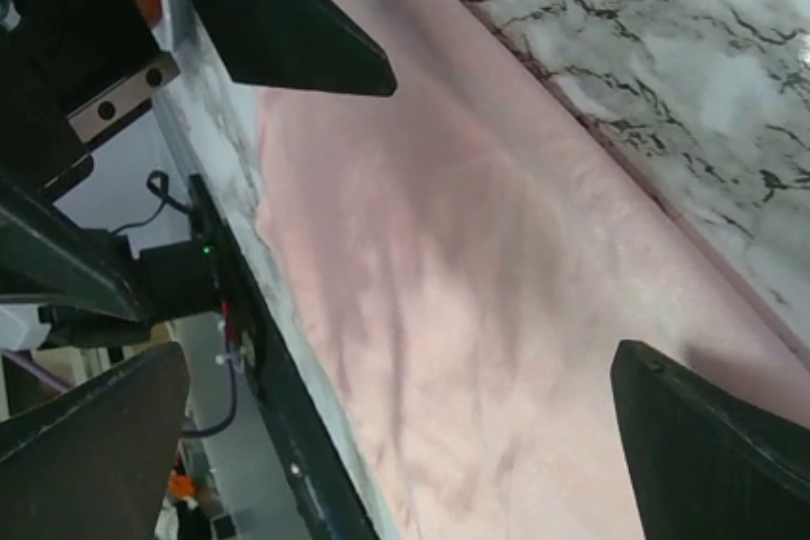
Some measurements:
Say how far the tool tip is from the pink cloth at (470, 256). Roughly is fine.

Approx. 99 millimetres

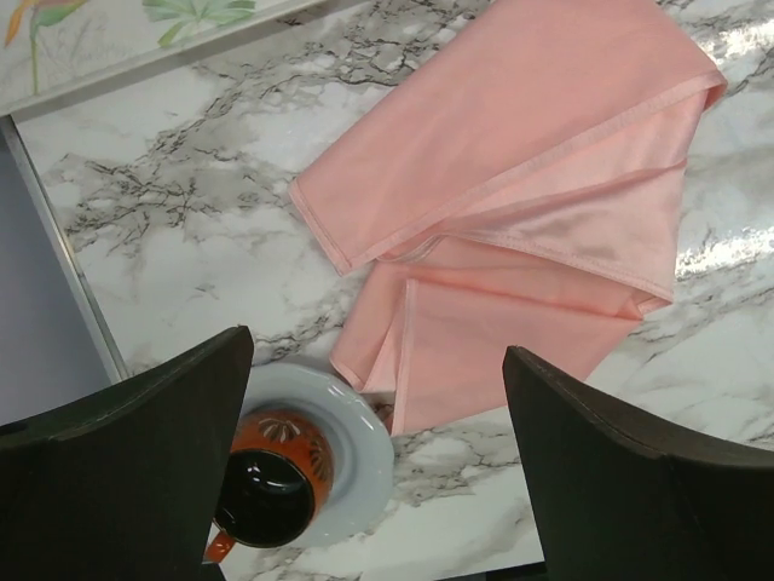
Say how far the tool tip is from the napkin at (509, 187). Roughly is fine.

Approx. 170 millimetres

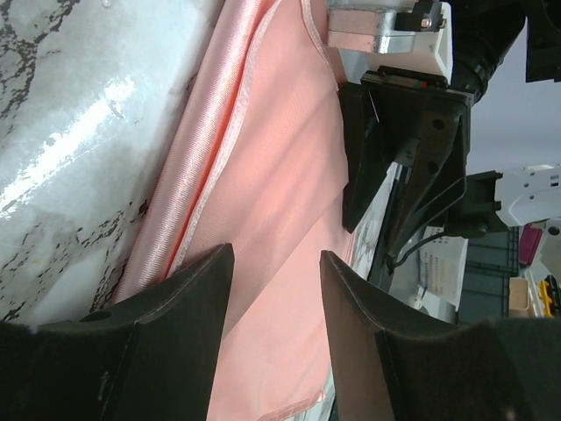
Say how far the tool tip is from the pink cloth at (254, 179). Roughly is fine.

Approx. 40 millimetres

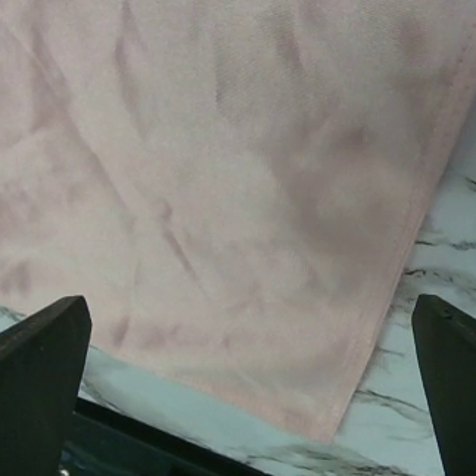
Say how far the tool tip is from the pink cloth at (174, 98). Roughly is fine.

Approx. 82 millimetres

